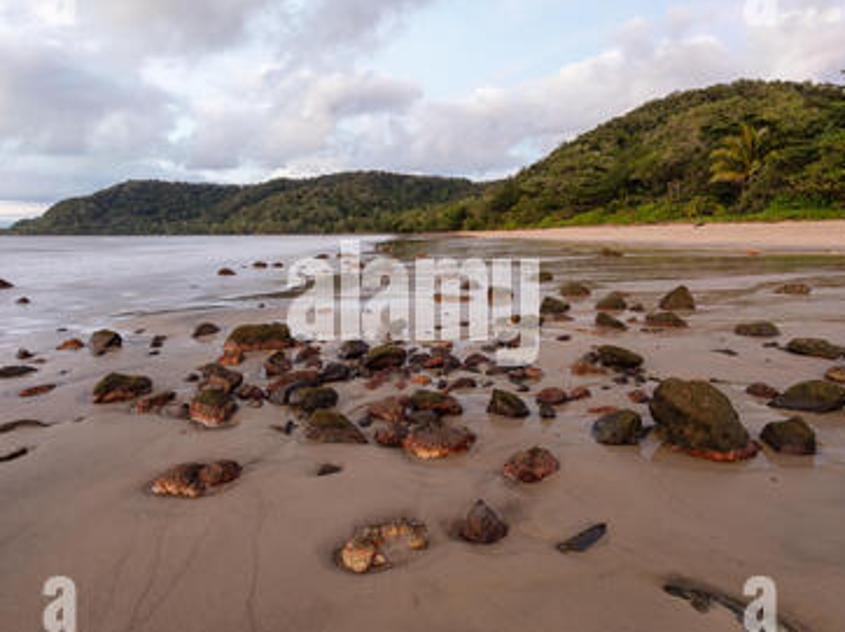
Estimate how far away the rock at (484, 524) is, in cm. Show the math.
Edge pixels: (470, 506), (505, 537)
Actual size ~ 24.5 cm
Size in the image = sqrt((505 - 470)**2 + (537 - 506)**2) = 47 px
Focal length ~ 440 px
Distance from the camera = focal length * actual size / size in the image = 440 * 24.5 / 47 = 229.4 cm
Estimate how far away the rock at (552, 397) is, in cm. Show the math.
Edge pixels: (535, 396), (569, 396)
Actual size ~ 31.6 cm
Size in the image = 569 - 535 = 34 px
Distance from the camera = focal length * actual size / size in the image = 440 * 31.6 / 34 = 408.9 cm
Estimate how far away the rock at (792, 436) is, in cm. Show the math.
Edge pixels: (759, 436), (816, 436)
Actual size ~ 39.6 cm
Size in the image = 816 - 759 = 57 px
Distance from the camera = focal length * actual size / size in the image = 440 * 39.6 / 57 = 305.7 cm
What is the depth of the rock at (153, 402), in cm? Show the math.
Edge pixels: (134, 408), (175, 396)
Actual size ~ 41.4 cm
Size in the image = sqrt((175 - 134)**2 + (408 - 396)**2) = 43 px
Distance from the camera = focal length * actual size / size in the image = 440 * 41.4 / 43 = 423.6 cm
